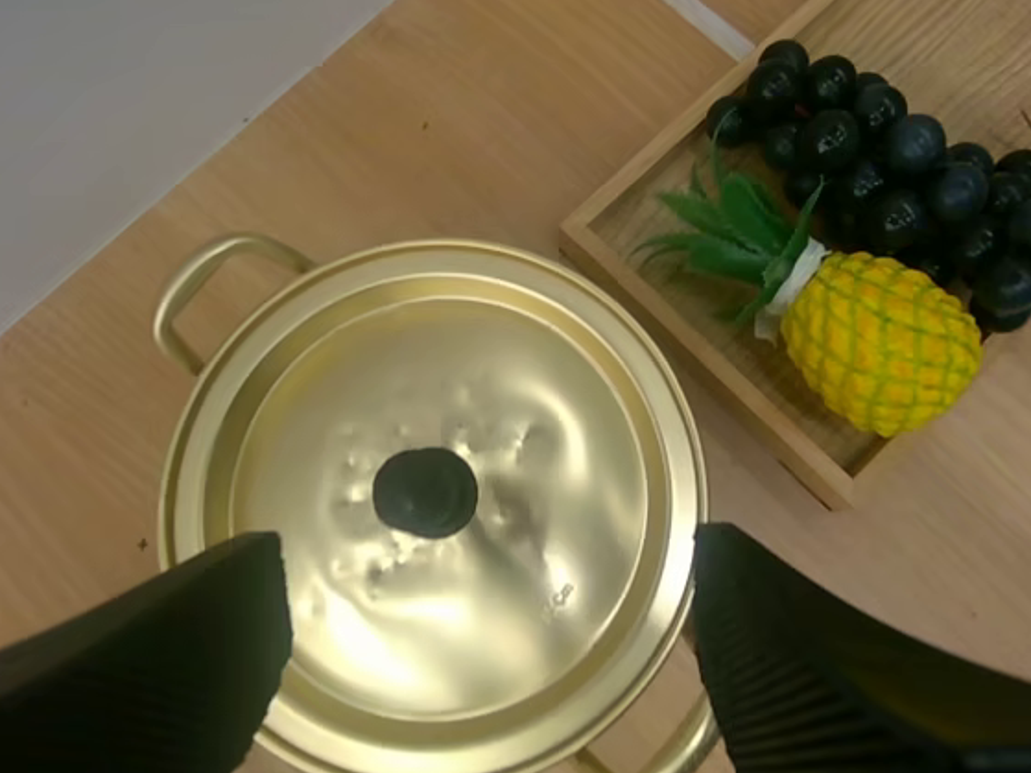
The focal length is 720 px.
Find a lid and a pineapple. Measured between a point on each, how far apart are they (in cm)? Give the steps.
Lid: pixel (458, 432), depth ≈ 22.7 cm
Pineapple: pixel (888, 345), depth ≈ 24.0 cm
Difference in the image plane ≈ 14.5 cm
Depth difference = 24.0 - 22.7 = 1.3 cm
Total distance = sqrt(difference in the image plane^2 + depth difference^2) = sqrt(14.5^2 + 1.3^2) = 14.6 cm
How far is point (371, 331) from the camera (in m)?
0.240
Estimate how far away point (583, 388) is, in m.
0.234
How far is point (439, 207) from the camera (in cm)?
32.1
